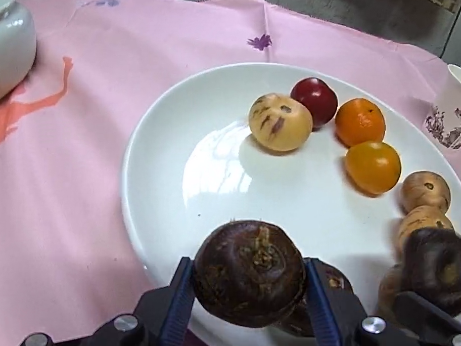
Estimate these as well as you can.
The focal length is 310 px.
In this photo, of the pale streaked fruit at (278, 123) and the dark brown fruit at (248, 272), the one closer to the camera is the dark brown fruit.
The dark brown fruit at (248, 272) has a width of 3.9 cm.
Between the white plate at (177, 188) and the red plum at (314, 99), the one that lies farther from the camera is the red plum.
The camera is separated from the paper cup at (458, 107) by 25.7 cm.
